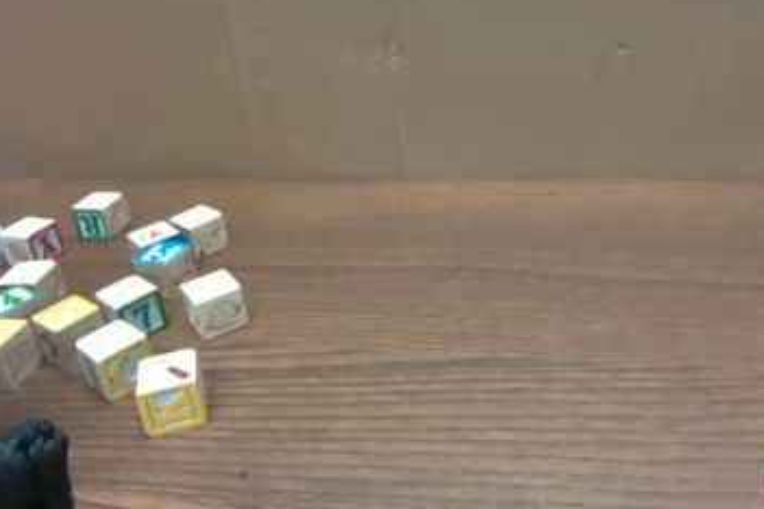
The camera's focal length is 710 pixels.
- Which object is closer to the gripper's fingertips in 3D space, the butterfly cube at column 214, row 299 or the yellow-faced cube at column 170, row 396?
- The yellow-faced cube
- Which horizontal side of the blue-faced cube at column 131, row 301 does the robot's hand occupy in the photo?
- Right
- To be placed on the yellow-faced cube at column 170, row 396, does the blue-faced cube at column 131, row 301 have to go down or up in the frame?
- Down
